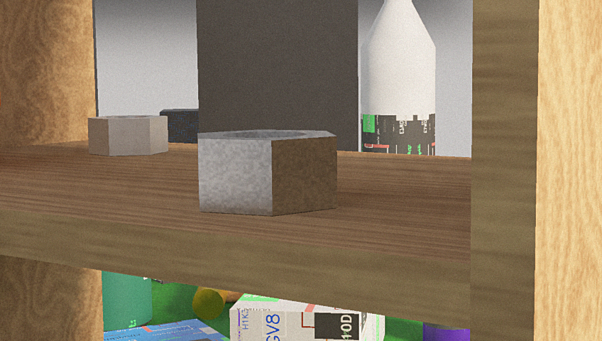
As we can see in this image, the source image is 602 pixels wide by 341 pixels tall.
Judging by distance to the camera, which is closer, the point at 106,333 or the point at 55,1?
the point at 55,1

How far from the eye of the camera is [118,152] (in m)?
0.429

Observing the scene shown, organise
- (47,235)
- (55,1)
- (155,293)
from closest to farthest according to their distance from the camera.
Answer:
(47,235) → (55,1) → (155,293)

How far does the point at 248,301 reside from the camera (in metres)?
0.563

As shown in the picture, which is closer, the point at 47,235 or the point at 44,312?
the point at 47,235

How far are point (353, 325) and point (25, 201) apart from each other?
28.7 cm

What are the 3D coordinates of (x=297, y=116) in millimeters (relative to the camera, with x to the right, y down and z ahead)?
(-13, -186, 3222)

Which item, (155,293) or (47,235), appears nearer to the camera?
(47,235)

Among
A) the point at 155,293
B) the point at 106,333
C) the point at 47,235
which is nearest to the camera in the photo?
the point at 47,235

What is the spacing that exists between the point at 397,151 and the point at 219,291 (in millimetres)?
359

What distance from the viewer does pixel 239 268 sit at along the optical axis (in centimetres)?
22.3

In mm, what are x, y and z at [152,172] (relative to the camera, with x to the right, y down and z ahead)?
(-57, 1, 362)

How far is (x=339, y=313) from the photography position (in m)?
0.538

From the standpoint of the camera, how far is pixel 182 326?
68.1cm

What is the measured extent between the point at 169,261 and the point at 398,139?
2.822 feet

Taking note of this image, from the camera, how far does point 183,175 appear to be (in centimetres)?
34.9

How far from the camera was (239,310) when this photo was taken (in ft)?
1.795

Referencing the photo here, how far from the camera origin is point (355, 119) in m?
3.238

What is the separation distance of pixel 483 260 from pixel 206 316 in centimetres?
62.8

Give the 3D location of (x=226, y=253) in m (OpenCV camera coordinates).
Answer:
(-0.018, 0.020, 0.225)

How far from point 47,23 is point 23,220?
261mm

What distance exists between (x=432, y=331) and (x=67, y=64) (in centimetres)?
34.9

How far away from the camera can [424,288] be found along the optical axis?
7.70 inches
